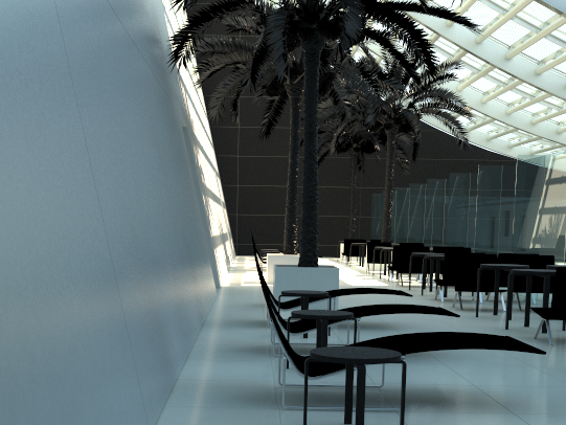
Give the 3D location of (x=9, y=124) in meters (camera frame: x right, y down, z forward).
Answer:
(-1.06, -0.34, 3.58)

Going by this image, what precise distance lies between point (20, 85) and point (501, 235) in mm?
16914

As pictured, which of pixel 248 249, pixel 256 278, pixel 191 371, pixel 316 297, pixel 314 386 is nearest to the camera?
pixel 314 386

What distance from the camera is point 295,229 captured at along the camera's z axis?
67.5ft

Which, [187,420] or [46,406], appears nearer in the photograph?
[46,406]

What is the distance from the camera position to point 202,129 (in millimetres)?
28392

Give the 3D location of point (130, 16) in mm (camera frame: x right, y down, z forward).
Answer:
(-1695, -2138, 10390)

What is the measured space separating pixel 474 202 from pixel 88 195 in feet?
59.7

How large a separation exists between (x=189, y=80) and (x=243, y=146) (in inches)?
526

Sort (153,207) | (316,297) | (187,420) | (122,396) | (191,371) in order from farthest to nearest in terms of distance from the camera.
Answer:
(316,297) > (153,207) > (191,371) > (187,420) > (122,396)

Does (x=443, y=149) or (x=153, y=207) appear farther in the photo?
(x=443, y=149)

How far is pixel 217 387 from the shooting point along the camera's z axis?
7.04m

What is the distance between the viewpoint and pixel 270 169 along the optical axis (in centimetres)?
3946

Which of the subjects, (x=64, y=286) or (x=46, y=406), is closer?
(x=46, y=406)

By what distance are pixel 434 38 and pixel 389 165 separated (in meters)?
4.10

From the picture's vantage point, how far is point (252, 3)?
1439 cm

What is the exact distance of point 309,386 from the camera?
7.15m

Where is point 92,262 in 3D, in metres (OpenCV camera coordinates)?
(-0.99, 0.26, 4.70)

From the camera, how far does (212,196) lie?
83.3 ft

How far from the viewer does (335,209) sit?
39.5 m

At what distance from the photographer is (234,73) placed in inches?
799

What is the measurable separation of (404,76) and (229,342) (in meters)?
18.8

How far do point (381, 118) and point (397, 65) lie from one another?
5.88ft
